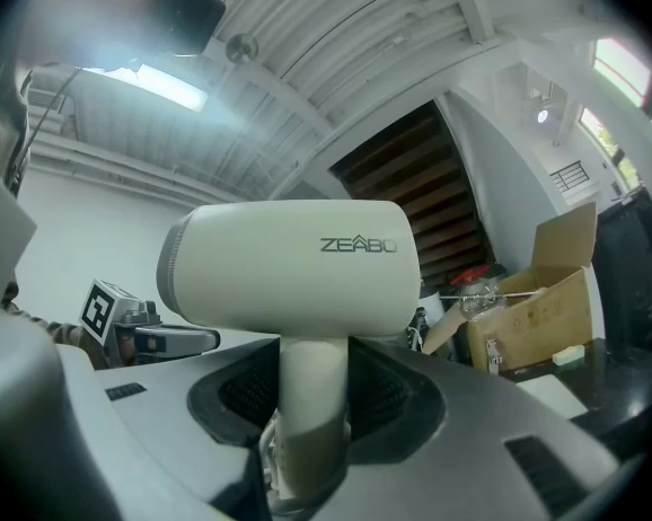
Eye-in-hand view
Query: Can you tell how far the cream-white hair dryer seen at (291,264) is from the camera? Reply in plain English.
Result: Roughly 72 mm.
Query: Verify: point (290,112) has smaller depth from the camera than point (172,214). Yes or no?
Result: Yes.
